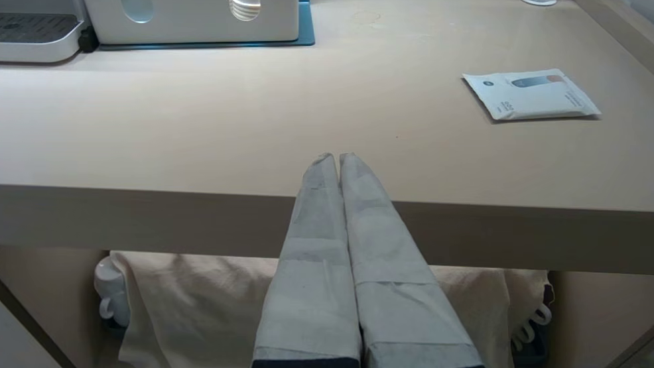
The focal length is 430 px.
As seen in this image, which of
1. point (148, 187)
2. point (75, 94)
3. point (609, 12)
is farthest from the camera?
point (609, 12)

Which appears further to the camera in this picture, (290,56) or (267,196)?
(290,56)

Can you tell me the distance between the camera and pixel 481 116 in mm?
487

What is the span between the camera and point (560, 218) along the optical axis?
39.9 cm

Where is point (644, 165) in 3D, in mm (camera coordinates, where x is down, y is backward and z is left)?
(-18, -436, -307)

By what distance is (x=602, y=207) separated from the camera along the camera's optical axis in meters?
0.391

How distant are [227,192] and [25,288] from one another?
38.5 centimetres

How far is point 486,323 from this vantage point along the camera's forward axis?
0.697 meters

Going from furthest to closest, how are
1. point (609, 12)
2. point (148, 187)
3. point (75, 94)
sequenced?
1. point (609, 12)
2. point (75, 94)
3. point (148, 187)

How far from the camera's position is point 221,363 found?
75.1cm

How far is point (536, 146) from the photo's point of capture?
0.453 meters

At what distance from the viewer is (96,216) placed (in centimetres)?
40.6

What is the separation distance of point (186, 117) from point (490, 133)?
326 millimetres

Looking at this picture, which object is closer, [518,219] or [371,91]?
[518,219]

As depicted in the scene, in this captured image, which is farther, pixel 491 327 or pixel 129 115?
pixel 491 327

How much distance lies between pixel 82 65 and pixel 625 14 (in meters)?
0.758

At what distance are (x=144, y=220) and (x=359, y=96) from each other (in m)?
0.274

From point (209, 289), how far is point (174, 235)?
320 mm

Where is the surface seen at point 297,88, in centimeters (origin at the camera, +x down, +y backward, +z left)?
(-11.4, -51.7, 3.7)

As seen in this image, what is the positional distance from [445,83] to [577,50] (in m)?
0.222

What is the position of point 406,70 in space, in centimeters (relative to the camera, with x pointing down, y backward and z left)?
(-14.4, -55.7, -10.0)

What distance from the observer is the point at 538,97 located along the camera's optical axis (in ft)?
1.677

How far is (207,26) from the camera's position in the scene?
573mm
